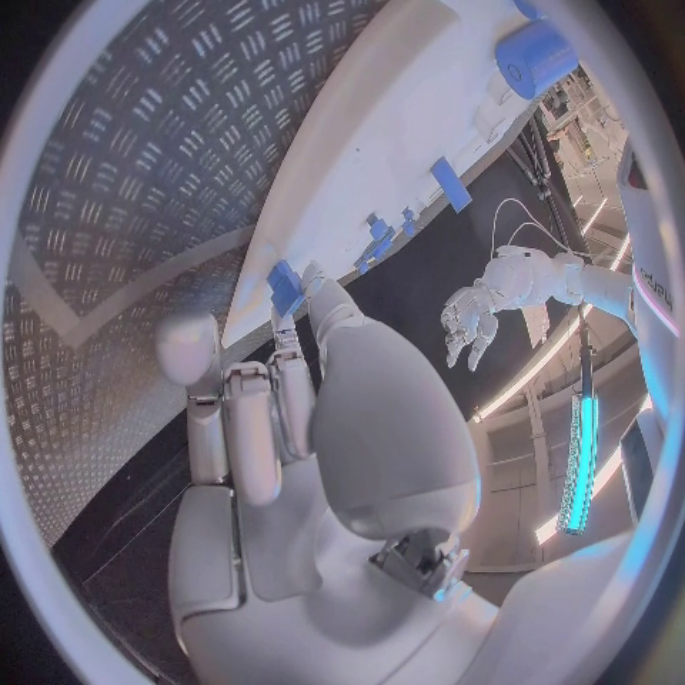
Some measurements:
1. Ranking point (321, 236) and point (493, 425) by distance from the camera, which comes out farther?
point (493, 425)
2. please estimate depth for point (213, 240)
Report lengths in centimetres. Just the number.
6.9
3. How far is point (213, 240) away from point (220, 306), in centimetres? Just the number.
5.4
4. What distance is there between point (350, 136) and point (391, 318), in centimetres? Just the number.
103.1
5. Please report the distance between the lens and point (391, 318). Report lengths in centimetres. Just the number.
103.5
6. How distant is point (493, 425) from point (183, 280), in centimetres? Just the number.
335.8
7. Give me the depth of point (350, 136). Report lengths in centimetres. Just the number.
5.0
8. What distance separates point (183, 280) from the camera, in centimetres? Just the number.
7.0
